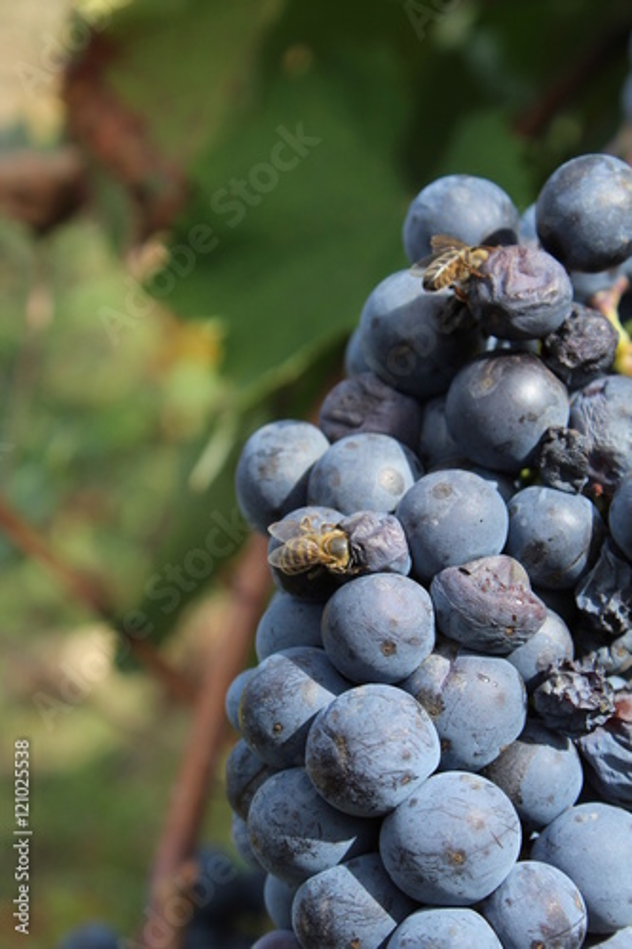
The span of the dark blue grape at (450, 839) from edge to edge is 1.8 centimetres.
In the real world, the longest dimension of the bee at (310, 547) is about 1.1 centimetres.
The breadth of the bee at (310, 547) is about 0.7 centimetres.
